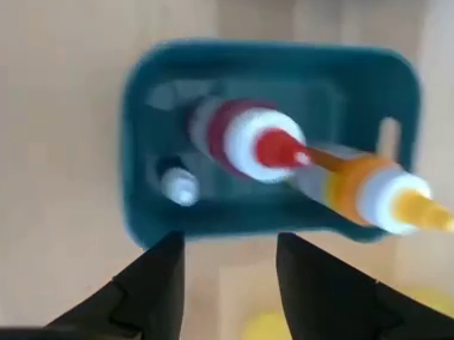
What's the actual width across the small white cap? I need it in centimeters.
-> 2.3 cm.
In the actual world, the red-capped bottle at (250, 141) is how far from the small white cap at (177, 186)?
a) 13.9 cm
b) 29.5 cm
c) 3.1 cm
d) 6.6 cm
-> d)
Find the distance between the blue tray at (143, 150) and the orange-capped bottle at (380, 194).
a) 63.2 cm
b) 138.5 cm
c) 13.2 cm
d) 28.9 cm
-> c)
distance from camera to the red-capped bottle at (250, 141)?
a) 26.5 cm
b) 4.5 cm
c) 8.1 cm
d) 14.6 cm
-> d)
